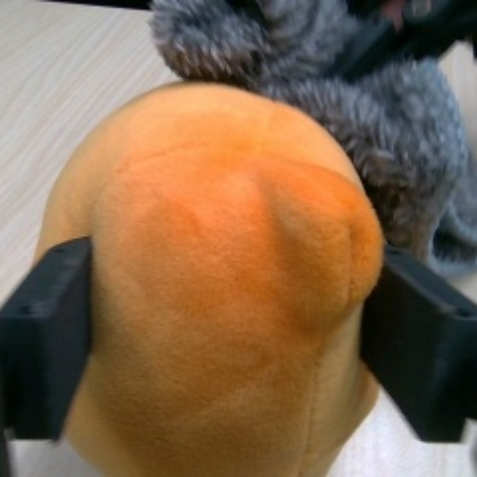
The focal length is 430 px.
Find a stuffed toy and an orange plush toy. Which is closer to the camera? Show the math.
Stuffed toy: pixel (263, 44), depth ≈ 11.9 cm
Orange plush toy: pixel (207, 185), depth ≈ 7.7 cm
Depths: 7.7 < 11.9
Closer to the camera: orange plush toy
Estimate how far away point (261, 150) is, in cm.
8.1
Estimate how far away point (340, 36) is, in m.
0.126
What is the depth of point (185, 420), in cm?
8.0
